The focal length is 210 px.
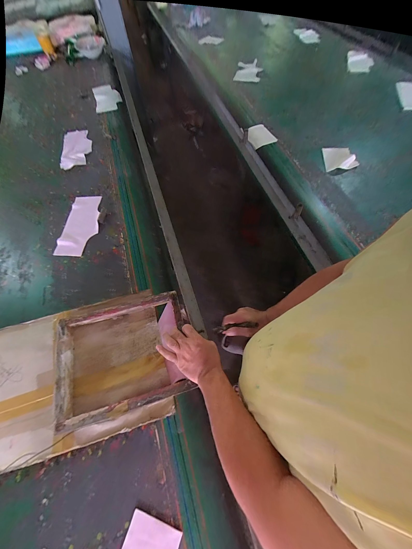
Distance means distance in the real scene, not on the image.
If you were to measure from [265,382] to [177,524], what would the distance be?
1.232 feet

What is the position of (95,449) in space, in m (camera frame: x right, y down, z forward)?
(-0.260, 0.413, 0.486)

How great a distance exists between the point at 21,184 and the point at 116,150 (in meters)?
0.427

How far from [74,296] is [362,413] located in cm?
73.4

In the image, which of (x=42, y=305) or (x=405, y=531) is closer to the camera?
(x=405, y=531)

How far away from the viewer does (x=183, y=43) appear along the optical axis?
159.8 cm

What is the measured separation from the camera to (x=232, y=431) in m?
0.352

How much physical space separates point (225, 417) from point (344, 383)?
0.237 metres

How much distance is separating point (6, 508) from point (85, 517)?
0.563 feet

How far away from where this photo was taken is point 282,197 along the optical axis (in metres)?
0.819

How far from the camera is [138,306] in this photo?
0.596 meters

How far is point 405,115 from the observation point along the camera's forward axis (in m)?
1.014

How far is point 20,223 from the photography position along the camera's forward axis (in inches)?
31.38

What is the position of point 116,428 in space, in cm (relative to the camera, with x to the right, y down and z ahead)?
(-21.4, 36.8, 49.3)

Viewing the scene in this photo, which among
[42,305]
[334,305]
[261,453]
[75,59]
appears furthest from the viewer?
[75,59]

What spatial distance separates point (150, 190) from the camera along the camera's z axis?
2.759 ft

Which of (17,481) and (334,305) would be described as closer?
(334,305)

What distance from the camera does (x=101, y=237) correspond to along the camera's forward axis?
0.757 meters

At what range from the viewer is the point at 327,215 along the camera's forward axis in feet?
2.489

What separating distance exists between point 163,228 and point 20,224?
55.9 centimetres

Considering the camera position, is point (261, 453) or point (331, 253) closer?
point (261, 453)

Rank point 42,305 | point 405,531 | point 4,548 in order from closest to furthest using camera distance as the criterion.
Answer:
point 405,531
point 4,548
point 42,305

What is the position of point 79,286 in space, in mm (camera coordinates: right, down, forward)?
(-411, 39, 671)
